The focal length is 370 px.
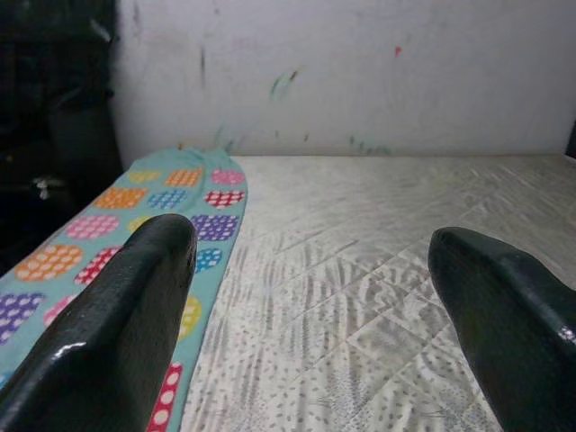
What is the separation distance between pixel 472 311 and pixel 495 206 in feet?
3.739

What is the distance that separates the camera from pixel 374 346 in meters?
0.605

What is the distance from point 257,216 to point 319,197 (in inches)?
8.69

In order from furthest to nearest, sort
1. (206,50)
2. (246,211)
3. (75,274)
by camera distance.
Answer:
1. (206,50)
2. (246,211)
3. (75,274)

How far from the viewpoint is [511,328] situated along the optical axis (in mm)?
68

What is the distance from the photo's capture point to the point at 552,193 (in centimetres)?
114.9

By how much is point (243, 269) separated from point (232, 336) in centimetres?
19.3

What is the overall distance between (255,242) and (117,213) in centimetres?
43.4

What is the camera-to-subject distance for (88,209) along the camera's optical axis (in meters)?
1.060

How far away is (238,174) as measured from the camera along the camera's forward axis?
51.32 inches

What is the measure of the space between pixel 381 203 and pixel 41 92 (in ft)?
3.506

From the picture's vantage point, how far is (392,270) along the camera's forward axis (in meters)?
0.792

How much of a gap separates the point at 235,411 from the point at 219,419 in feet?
0.077

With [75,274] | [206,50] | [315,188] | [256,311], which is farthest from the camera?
[206,50]

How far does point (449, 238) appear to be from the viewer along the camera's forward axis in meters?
0.091

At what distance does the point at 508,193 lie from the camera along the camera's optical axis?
45.67 inches

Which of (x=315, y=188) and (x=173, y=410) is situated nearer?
(x=173, y=410)

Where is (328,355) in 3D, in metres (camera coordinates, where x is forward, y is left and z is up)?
(0.591, -0.058, -0.225)

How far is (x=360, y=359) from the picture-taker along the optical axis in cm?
58.1

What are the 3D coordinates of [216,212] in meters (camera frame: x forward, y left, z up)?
(1.041, 0.215, 0.009)

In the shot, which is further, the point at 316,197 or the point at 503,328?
the point at 316,197

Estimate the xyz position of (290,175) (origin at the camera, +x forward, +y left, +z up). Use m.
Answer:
(1.314, 0.007, 0.146)

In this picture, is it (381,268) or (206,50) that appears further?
(206,50)
